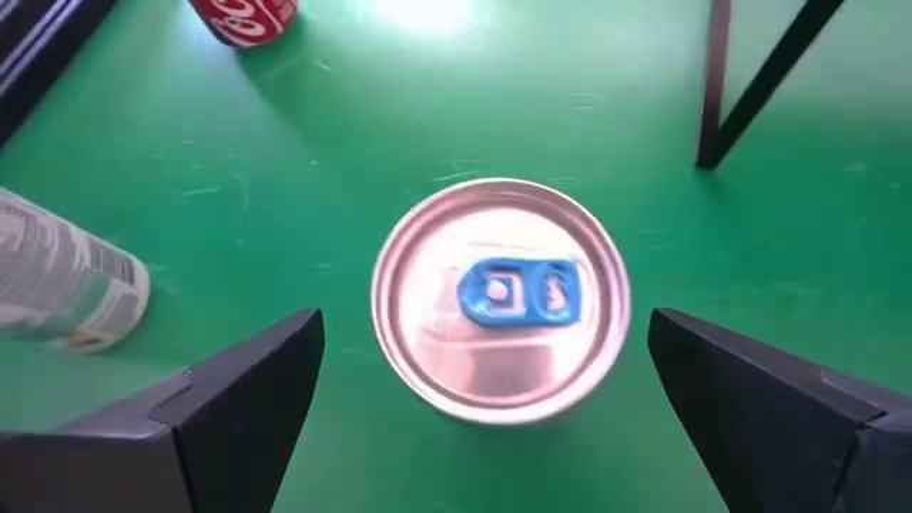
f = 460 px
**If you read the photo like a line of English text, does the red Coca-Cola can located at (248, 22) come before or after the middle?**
before

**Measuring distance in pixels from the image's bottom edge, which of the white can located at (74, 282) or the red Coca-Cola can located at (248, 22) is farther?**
the red Coca-Cola can

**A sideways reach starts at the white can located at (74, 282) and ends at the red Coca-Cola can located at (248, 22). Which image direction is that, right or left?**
right

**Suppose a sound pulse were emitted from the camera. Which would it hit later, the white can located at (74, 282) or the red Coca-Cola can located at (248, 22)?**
the red Coca-Cola can

